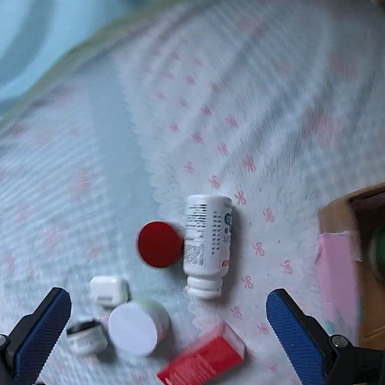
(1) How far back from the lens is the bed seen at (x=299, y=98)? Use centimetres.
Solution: approx. 22.4 centimetres
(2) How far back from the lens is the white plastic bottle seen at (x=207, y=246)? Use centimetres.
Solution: approx. 23.0 centimetres
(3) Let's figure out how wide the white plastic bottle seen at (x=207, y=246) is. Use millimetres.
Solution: approx. 49 millimetres
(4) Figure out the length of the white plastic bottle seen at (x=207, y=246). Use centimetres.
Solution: approx. 10.9 centimetres
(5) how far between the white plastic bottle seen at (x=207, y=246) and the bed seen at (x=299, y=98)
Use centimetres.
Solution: approx. 22.0 centimetres
